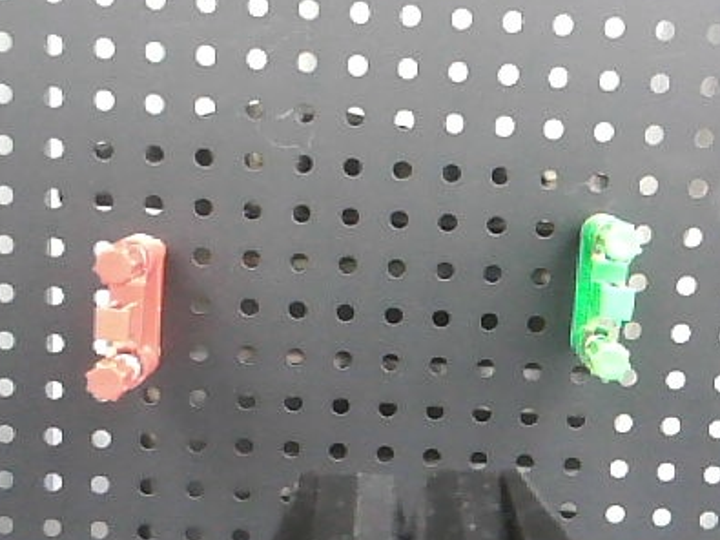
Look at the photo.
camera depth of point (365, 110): 303mm.
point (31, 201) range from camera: 308mm.
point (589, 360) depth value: 273mm.
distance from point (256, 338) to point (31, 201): 86mm.
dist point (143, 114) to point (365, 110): 73mm.
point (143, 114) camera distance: 304mm.
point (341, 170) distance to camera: 305mm.
